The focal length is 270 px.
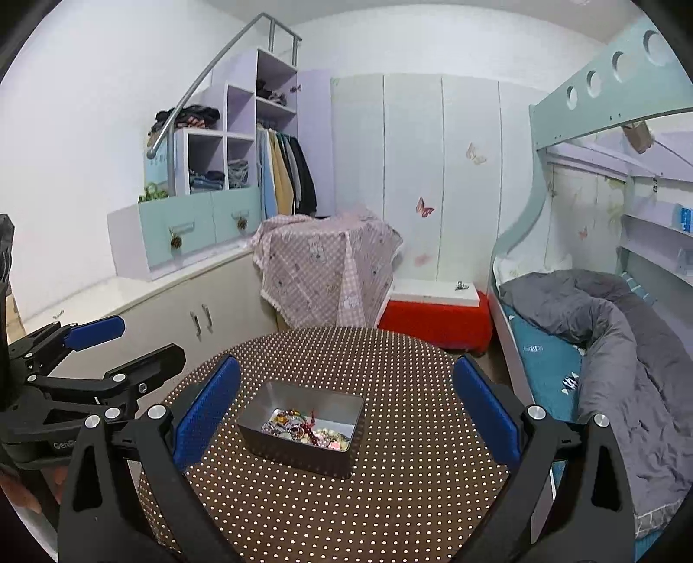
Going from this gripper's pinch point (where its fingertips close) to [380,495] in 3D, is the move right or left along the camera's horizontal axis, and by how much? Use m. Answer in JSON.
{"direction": "right", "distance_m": 0.040}

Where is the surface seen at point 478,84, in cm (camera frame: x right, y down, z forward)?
(86.3, -128.5, 122.1)

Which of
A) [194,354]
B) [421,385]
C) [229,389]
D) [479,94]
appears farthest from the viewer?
[479,94]

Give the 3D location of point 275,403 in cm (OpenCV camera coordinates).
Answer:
(-10.6, 18.3, 36.8)

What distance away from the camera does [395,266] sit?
6.028ft

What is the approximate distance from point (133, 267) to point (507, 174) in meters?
2.06

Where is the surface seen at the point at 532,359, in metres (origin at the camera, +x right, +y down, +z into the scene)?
(0.729, 0.300, 0.824)

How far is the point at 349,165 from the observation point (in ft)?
5.55

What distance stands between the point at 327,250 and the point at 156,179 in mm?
875

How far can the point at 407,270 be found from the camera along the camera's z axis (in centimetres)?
182.1

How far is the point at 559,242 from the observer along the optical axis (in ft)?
4.50

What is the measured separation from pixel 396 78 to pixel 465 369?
191.3 centimetres

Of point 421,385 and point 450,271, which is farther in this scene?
point 450,271

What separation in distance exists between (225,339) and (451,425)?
1.00 metres

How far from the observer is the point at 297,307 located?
1305 millimetres

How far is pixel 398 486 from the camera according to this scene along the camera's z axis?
9.71 inches

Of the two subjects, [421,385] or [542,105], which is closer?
[421,385]

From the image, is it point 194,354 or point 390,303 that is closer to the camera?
point 194,354

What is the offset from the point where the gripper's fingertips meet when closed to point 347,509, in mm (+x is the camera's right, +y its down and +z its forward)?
(1, 219, 91)

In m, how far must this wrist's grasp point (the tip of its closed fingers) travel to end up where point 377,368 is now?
0.37

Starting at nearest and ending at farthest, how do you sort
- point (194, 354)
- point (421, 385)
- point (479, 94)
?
point (421, 385), point (194, 354), point (479, 94)

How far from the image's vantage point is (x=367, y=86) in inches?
57.25

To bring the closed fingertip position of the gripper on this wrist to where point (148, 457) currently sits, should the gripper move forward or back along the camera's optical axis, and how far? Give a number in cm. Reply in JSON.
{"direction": "back", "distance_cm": 8.5}

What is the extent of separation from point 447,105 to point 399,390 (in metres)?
1.71

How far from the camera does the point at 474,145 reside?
54.95 inches

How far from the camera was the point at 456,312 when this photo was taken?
145.4cm

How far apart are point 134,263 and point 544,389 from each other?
1574 millimetres
